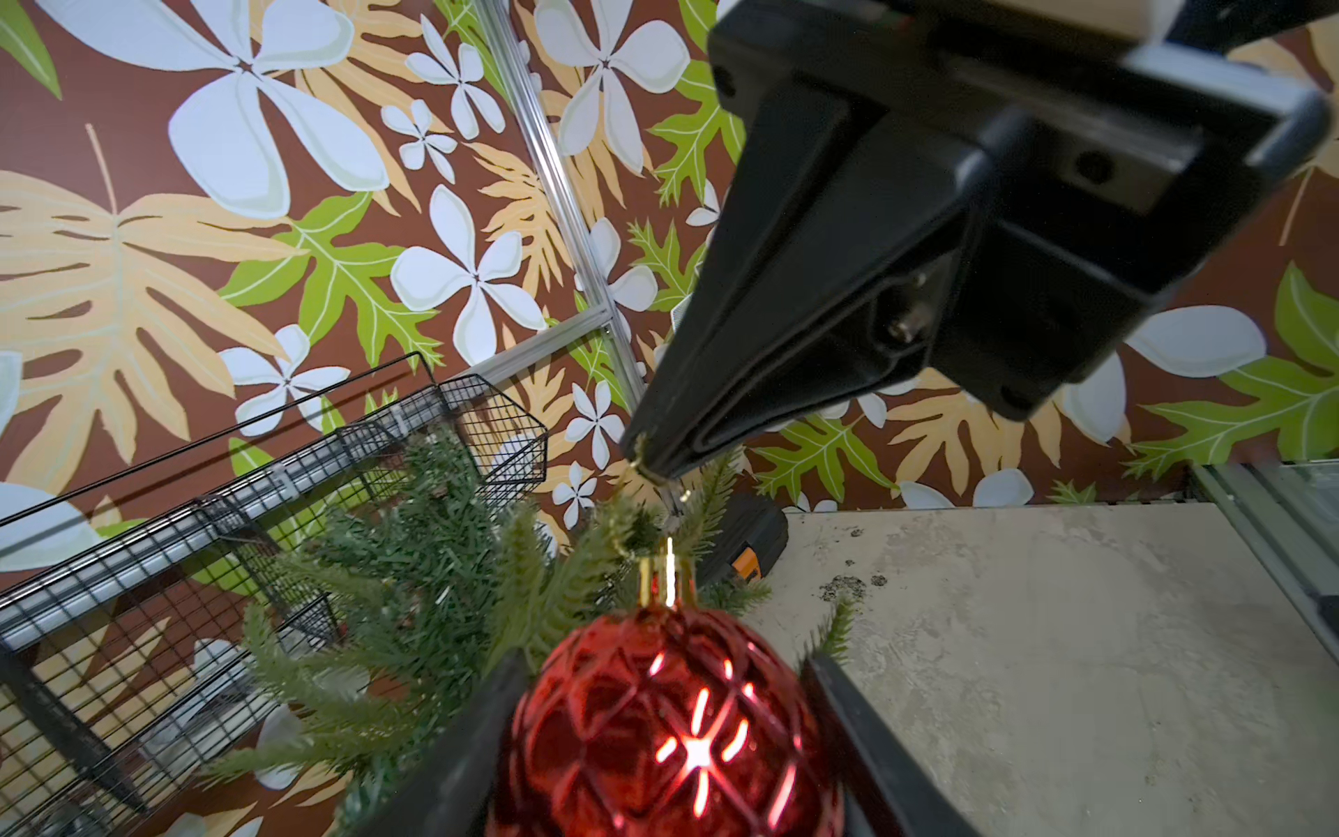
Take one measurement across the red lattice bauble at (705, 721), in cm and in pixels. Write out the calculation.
Actual size ≈ 4.5 cm
Edges: (512, 721), (815, 721)
Size in the image = 815 - 512 = 303 px
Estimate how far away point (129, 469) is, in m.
0.333
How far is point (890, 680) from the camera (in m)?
0.464
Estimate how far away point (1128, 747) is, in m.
0.354
